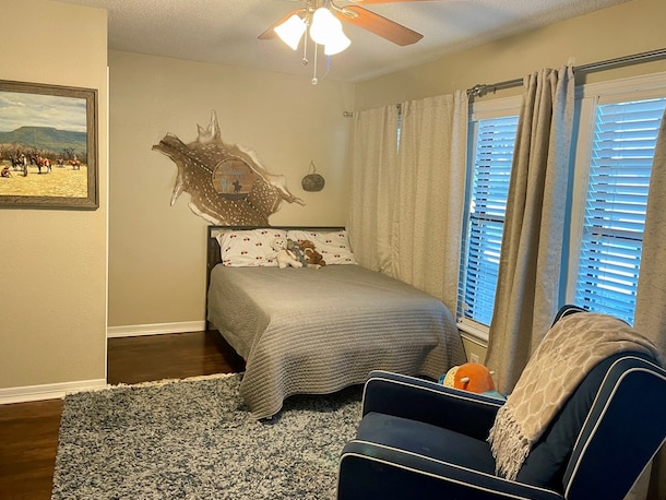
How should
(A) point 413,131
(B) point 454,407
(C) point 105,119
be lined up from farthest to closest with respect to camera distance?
(A) point 413,131, (C) point 105,119, (B) point 454,407

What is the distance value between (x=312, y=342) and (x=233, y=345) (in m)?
0.89

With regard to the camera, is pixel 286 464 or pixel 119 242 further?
pixel 119 242

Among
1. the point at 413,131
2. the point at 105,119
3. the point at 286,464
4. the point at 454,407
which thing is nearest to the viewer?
the point at 454,407

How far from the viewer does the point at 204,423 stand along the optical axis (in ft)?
9.20

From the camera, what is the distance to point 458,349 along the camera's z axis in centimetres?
339

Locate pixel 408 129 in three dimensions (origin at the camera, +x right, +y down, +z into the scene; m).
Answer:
(0.59, -0.95, 3.95)

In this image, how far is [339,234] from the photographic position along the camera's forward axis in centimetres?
486

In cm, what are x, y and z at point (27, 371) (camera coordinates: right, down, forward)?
(-185, 74, 304)

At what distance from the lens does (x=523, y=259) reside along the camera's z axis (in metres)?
2.81

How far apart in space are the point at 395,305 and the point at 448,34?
1.73m

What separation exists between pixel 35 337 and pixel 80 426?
0.70 meters

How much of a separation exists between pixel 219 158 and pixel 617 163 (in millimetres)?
3093

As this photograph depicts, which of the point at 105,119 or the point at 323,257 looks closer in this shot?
the point at 105,119

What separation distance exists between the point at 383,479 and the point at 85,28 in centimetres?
291

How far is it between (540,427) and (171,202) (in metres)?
3.51

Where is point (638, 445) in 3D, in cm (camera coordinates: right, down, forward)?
(83, 53, 139)

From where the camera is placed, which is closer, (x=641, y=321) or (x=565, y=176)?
(x=641, y=321)

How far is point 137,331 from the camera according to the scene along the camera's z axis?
4.31 meters

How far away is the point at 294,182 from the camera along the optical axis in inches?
187

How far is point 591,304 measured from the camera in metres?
2.68

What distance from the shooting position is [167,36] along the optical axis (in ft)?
11.4

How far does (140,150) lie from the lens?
4136mm
